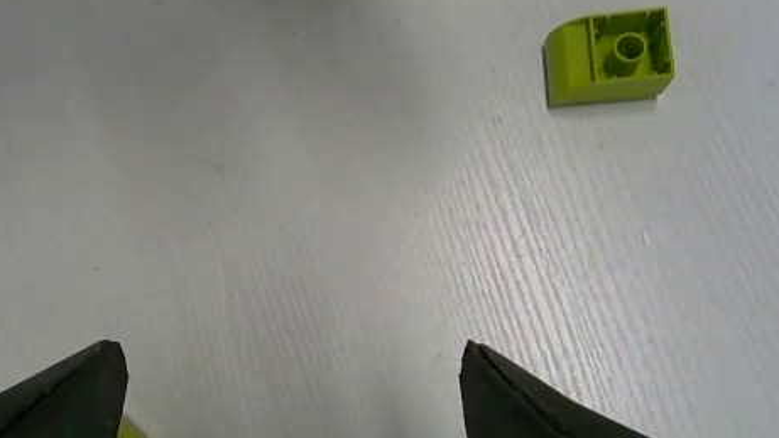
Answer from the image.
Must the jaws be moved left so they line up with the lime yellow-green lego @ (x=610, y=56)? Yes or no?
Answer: no
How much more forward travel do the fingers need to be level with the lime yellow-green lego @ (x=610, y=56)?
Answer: about 6.8in
